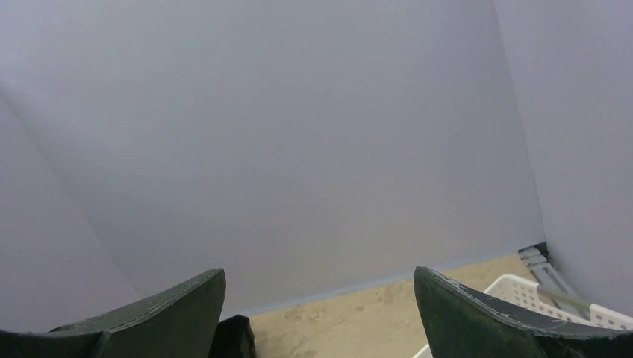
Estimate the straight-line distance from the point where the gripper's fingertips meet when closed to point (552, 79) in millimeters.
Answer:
568

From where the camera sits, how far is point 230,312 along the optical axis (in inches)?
39.90

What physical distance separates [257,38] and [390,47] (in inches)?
11.45

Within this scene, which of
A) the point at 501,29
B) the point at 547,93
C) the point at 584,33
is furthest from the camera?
the point at 501,29

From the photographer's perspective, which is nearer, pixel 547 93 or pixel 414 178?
pixel 547 93

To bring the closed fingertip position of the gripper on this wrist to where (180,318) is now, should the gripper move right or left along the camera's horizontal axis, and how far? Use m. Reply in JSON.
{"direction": "left", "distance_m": 0.040}

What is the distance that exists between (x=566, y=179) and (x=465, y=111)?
9.22 inches

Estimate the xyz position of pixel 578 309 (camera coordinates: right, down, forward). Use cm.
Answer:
(41.2, 20.2, 51.4)

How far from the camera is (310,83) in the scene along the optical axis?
0.729 metres

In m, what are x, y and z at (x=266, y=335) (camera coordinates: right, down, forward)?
(-0.148, 0.408, 0.862)

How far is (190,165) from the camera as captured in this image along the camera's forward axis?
0.847m

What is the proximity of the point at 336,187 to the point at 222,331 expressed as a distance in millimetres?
453

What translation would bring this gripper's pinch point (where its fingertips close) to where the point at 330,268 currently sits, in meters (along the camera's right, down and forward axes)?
(0.025, 0.199, 0.751)

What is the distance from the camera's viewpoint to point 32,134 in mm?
880

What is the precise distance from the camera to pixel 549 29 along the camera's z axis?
479 mm

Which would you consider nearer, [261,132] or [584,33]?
[584,33]

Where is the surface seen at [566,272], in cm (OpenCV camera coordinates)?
(54.2, 19.8, 70.9)

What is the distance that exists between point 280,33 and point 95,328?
0.727 meters

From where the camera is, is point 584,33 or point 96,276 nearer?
point 584,33

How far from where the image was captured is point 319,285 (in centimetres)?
92.3

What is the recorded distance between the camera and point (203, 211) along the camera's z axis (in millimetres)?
894

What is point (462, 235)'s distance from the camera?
80.7 centimetres

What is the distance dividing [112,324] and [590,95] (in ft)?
1.869

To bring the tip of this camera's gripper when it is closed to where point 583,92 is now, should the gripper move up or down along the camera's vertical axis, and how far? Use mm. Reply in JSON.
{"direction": "up", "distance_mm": 164}

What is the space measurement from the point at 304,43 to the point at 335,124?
18.8 centimetres

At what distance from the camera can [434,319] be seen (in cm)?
11.6

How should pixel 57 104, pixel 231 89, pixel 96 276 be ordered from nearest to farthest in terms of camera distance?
pixel 231 89, pixel 57 104, pixel 96 276
